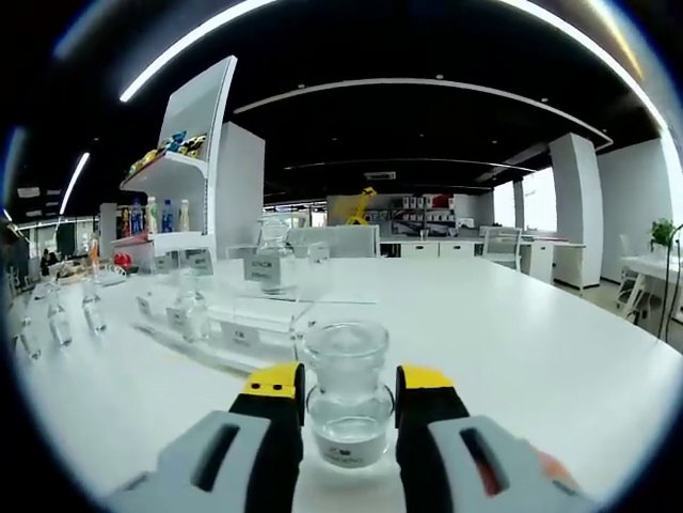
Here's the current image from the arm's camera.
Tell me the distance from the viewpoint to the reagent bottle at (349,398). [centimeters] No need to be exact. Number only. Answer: 9
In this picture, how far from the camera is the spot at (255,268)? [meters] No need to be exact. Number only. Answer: 0.24
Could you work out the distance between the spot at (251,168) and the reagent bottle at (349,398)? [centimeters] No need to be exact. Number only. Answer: 374
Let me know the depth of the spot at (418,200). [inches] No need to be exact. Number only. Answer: 207
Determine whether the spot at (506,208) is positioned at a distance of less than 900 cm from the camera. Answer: yes
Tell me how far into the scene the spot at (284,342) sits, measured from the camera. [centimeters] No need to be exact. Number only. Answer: 19
